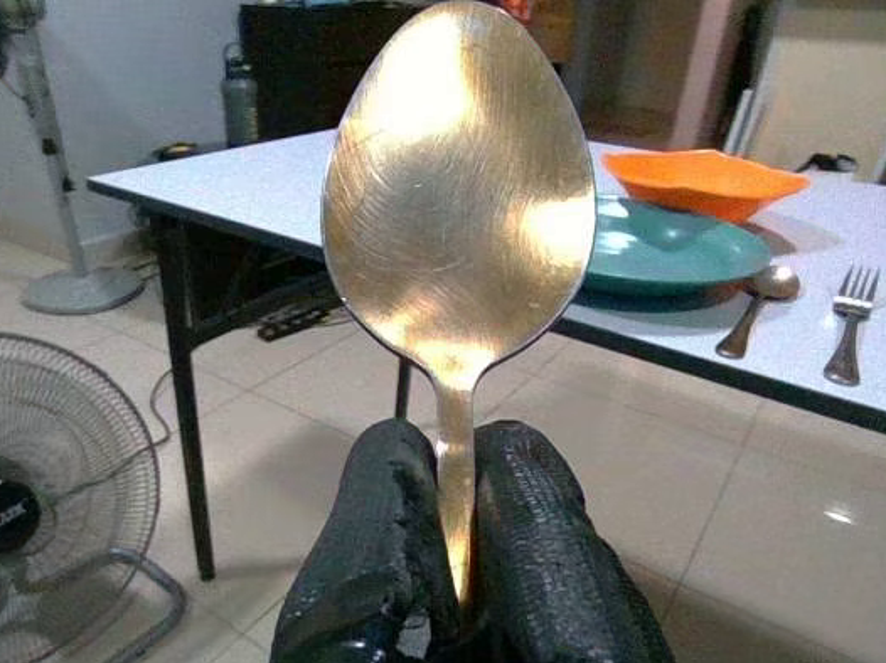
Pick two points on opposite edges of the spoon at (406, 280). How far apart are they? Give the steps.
True size ≈ 4.1 cm
Edges: (324, 251), (546, 330)
Apparent size = sqrt((546 - 324)^2 + (330 - 251)^2) = 236 px
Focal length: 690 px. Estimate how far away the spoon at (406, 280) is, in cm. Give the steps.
Depth = focal length * true size / apparent size = 690 * 4.1 / 236 = 12.0 cm
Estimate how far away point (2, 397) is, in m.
0.845
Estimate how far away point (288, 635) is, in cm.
6.2
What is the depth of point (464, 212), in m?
0.116
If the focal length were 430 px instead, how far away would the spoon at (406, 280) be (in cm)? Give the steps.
Depth = focal length * true size / apparent size = 430 * 4.1 / 236 = 7.5 cm
